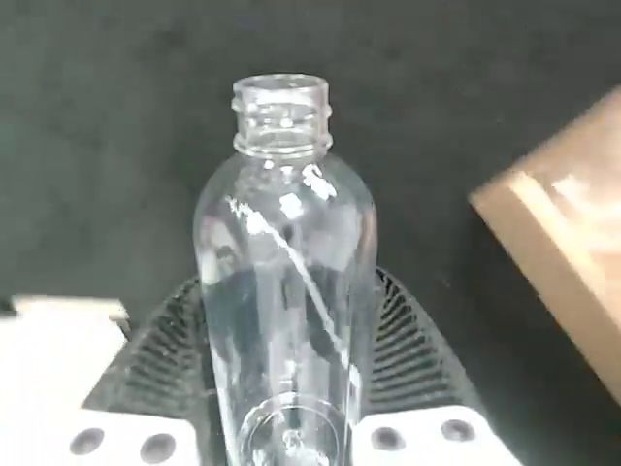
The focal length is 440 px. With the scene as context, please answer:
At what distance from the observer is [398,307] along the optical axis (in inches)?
5.21

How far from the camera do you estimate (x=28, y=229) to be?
0.208 m

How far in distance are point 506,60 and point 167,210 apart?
168 millimetres

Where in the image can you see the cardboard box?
(568,228)

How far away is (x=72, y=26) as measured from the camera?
212 mm

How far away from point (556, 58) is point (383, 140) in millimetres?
84

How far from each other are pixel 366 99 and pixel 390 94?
0.037ft

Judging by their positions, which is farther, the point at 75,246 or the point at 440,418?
the point at 75,246

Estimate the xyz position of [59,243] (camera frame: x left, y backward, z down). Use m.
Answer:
(0.115, -0.207, 0.007)

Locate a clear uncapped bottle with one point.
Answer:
[286,218]

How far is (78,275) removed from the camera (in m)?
0.205

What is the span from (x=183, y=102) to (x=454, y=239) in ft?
0.455

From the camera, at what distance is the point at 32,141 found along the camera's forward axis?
8.27 inches

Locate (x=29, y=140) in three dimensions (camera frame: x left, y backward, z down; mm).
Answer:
(131, -210, -42)

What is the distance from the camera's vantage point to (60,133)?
0.689ft

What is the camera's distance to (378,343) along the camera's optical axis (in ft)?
0.388

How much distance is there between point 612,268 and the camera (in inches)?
7.37

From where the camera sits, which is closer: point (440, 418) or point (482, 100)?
point (440, 418)
